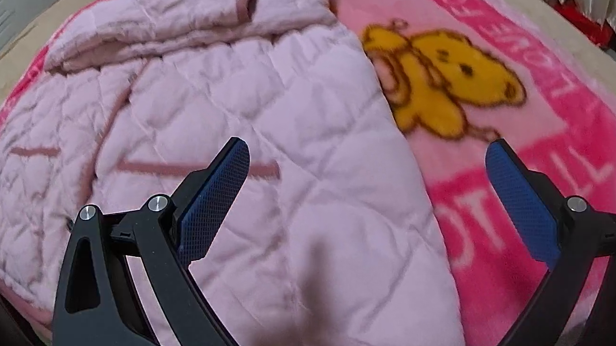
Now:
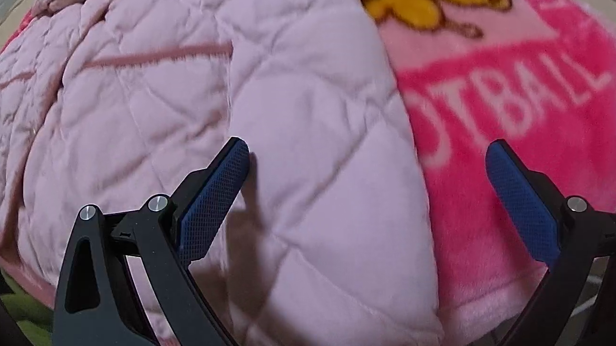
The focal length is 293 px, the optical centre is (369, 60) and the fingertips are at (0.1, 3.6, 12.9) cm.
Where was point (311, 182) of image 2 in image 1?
[373, 300]
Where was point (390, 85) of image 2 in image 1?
[427, 210]
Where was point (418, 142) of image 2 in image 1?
[448, 250]
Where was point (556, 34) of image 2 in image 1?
[565, 125]
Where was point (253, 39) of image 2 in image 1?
[300, 164]
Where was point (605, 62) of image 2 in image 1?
[608, 150]
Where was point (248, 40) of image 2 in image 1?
[294, 163]
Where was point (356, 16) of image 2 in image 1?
[393, 141]
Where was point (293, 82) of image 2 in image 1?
[345, 210]
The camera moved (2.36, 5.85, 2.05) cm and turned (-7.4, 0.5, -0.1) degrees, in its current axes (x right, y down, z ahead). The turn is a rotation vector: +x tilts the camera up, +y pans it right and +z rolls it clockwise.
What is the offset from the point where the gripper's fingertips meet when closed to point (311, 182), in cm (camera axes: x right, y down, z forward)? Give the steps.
In image 1: (373, 300)
Lens distortion: too large to triangulate
Estimated depth ≈ 10.8 cm
Right of the camera ≈ -2.3 cm
Down from the camera ≈ 4.9 cm
Offset = (right, down, depth) − fingertips = (-2.3, 4.9, 10.8) − (0.1, 3.6, 12.9) = (-2.4, 1.3, -2.1) cm
Is that point where the fingertips would close? maybe
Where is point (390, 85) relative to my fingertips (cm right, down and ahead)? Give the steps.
In image 1: (427, 210)
Lens distortion: too large to triangulate
Estimated depth ≈ 14.8 cm
Right of the camera = (x − centre x) × depth / focal length = (390 − 369) × 14.8 / 293 = 1.1 cm
Down from the camera = (y − centre y) × depth / focal length = (85 − 60) × 14.8 / 293 = 1.3 cm
Offset = (right, down, depth) − fingertips = (1.1, 1.3, 14.8) − (0.1, 3.6, 12.9) = (1.0, -2.3, 1.9) cm
Is that point where the fingertips would close? no
